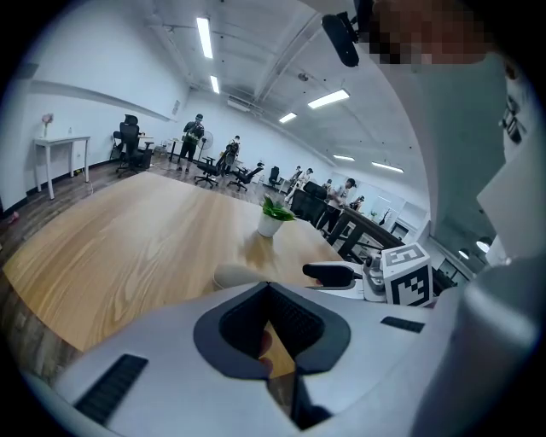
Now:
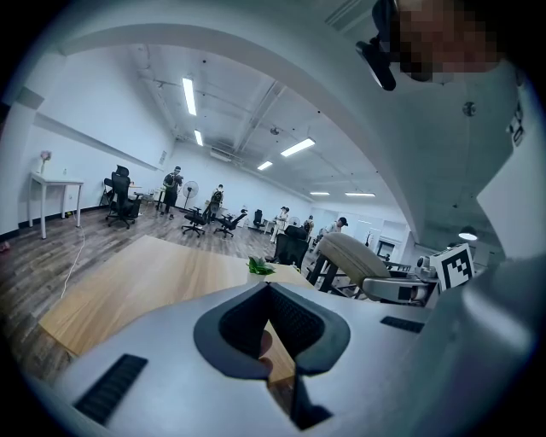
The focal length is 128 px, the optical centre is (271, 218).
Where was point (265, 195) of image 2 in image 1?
[285, 152]
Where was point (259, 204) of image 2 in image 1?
[277, 160]
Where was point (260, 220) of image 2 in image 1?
[276, 178]
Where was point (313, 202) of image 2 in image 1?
[335, 167]
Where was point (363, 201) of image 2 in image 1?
[389, 176]
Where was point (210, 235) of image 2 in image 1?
[223, 187]
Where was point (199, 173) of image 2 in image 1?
[214, 123]
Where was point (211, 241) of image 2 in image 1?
[224, 192]
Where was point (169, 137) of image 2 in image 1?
[182, 86]
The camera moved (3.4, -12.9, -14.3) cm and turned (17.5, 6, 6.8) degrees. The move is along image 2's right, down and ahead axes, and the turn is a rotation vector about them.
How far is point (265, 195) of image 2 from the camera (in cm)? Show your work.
In image 1: (285, 152)
Lens distortion: small
Corrected for the turn = (285, 152) rotated by (-17.5, -6, -6.8) degrees = (266, 196)
Parallax in x = 266 − 265 = 1 px, too small to triangulate
Depth ≈ 623.7 cm
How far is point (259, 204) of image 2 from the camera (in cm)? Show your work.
In image 1: (277, 160)
Lens distortion: small
Corrected for the turn = (277, 160) rotated by (-17.5, -6, -6.8) degrees = (259, 203)
Parallax in y = 203 − 204 = -1 px, too small to triangulate
Depth ≈ 617.8 cm
